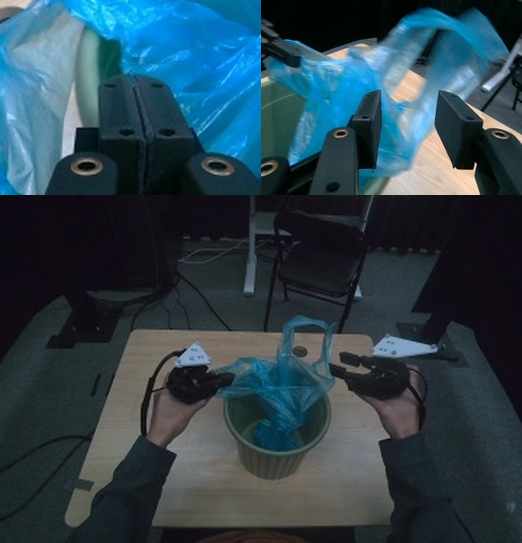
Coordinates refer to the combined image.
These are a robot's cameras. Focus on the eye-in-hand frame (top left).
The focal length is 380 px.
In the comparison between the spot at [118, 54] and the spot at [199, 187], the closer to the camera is the spot at [199, 187].
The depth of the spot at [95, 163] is 2.9 inches.
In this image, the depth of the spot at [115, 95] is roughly 4.0 inches.
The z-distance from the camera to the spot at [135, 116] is 3.6 inches.
